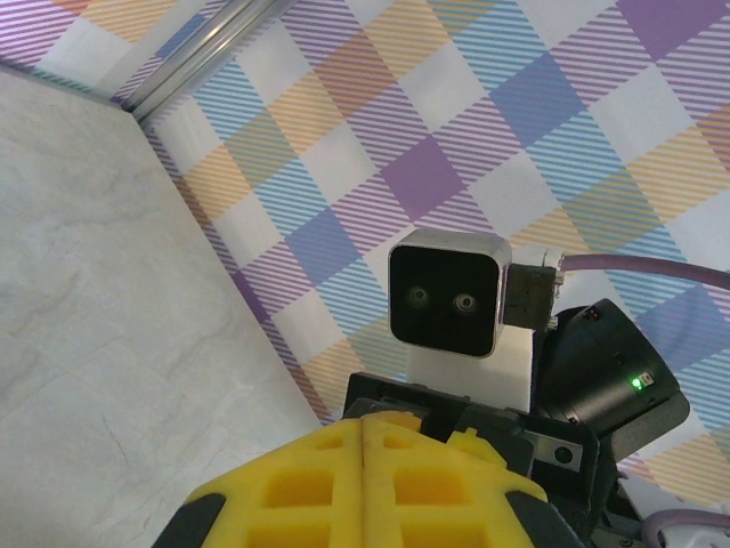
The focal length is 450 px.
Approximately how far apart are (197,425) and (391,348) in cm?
31.2

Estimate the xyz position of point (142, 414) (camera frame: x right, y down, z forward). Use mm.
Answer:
(-187, 121, 385)

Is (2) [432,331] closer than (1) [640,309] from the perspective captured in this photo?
Yes

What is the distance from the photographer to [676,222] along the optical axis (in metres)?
0.56

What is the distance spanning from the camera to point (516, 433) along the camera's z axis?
0.15m

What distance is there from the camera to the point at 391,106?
623 mm

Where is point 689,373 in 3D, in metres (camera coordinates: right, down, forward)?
(0.432, 0.128, 0.578)

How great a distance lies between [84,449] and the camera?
1.069 ft

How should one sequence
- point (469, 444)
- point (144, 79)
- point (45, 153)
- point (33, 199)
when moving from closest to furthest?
point (469, 444)
point (33, 199)
point (45, 153)
point (144, 79)

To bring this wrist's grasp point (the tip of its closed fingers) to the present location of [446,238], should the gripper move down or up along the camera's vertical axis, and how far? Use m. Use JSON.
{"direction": "up", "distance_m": 0.049}

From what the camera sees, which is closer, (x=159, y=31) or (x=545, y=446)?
(x=545, y=446)

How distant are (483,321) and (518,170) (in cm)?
48.9

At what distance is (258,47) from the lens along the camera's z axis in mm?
655

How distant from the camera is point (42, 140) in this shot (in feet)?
1.52

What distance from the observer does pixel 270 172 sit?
0.68 metres

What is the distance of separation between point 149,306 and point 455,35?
20.08 inches

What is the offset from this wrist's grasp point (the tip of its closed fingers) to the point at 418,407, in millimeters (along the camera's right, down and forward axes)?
(22, 14, 75)

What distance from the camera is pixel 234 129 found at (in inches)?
26.75

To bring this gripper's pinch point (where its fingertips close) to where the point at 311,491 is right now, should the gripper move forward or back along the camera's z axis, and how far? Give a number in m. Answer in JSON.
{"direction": "back", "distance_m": 0.021}

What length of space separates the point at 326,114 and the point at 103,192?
12.35 inches

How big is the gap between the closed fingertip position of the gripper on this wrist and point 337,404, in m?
0.62

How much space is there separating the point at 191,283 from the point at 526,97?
1.608 ft

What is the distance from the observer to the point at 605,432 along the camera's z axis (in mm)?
219

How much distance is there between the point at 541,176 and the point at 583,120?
0.09m

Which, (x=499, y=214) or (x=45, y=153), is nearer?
(x=45, y=153)

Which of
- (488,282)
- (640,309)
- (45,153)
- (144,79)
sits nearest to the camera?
(488,282)

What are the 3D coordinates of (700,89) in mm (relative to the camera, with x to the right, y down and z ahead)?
(413, -224, 535)
